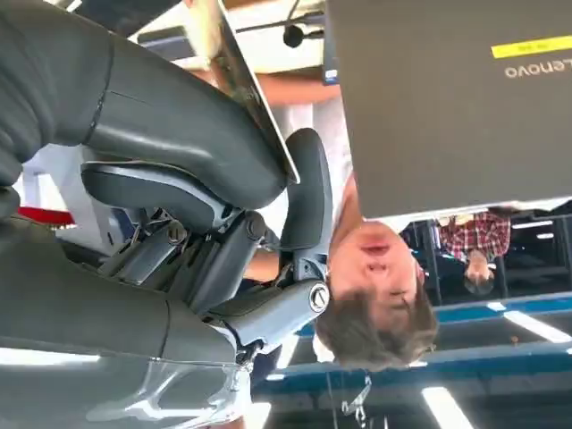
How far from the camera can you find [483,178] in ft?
1.065

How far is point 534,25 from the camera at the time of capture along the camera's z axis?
36.0 cm

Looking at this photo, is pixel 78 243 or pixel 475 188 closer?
pixel 475 188

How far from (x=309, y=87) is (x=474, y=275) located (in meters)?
2.861

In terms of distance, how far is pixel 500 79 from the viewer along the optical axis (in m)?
0.348

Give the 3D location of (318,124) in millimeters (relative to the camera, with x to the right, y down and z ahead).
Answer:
(58, -159, 685)

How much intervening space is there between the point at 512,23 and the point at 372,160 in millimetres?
195

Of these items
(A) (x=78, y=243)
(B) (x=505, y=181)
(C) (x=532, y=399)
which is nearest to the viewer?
(B) (x=505, y=181)

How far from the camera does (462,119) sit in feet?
1.121

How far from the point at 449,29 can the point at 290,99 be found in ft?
1.005

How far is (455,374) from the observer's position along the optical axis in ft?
14.266

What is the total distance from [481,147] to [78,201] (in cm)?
131.3

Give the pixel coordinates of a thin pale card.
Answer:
(244, 85)

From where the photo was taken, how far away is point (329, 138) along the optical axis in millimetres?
683

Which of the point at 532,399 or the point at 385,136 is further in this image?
the point at 532,399

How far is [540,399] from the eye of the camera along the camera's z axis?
143.10 inches

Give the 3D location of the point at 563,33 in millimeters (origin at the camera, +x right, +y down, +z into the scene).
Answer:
(258, -169, 354)

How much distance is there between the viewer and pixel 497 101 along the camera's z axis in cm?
34.3
